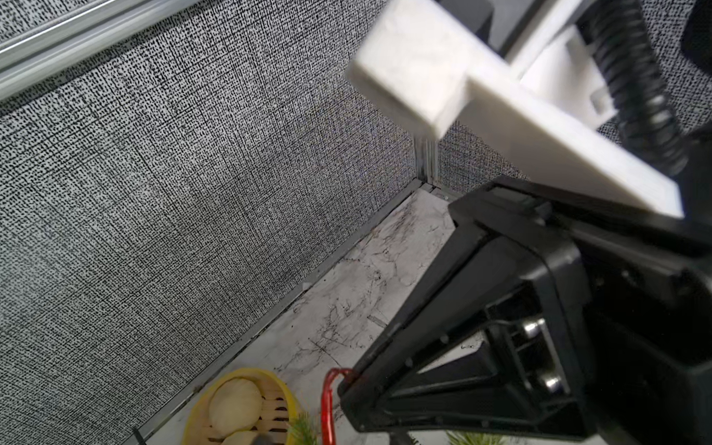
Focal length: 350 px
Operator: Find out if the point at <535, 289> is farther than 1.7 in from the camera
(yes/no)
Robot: Yes
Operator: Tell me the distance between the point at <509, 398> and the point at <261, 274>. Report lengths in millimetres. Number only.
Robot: 537
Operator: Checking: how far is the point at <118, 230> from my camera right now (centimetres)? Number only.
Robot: 41.7
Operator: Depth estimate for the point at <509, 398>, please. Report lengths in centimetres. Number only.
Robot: 12.2
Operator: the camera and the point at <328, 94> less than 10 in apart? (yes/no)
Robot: No
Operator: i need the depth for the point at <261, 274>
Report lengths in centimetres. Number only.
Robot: 60.9
